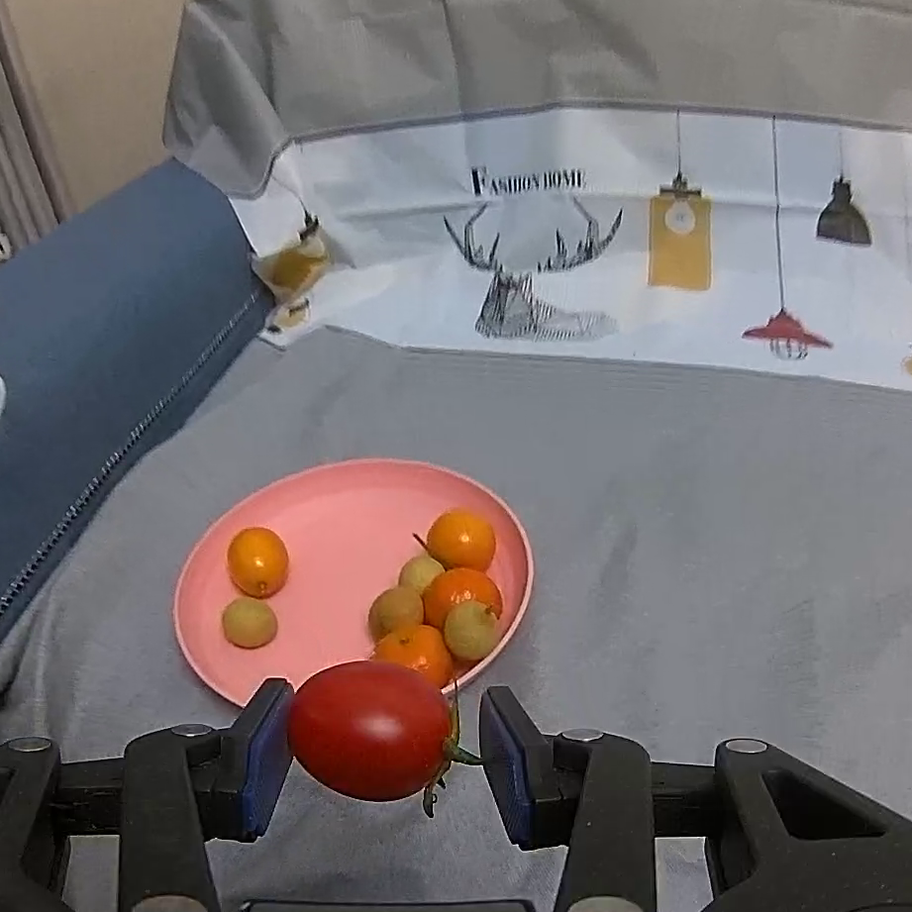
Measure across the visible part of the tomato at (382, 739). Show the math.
Actual size ≈ 2.6 cm
Edges: (367, 800), (401, 666)
Apparent size = √((401 − 367)² + (800 − 666)²) = 138 px
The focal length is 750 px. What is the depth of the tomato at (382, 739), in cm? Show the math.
Distance from the camera = focal length × actual size ÷ apparent size = 750 × 2.6 ÷ 138 = 14.1 cm
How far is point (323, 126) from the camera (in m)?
0.67
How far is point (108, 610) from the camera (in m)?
0.43
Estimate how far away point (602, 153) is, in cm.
61.9
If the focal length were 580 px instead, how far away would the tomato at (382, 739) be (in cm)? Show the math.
Distance from the camera = focal length × actual size ÷ apparent size = 580 × 2.6 ÷ 138 = 10.9 cm
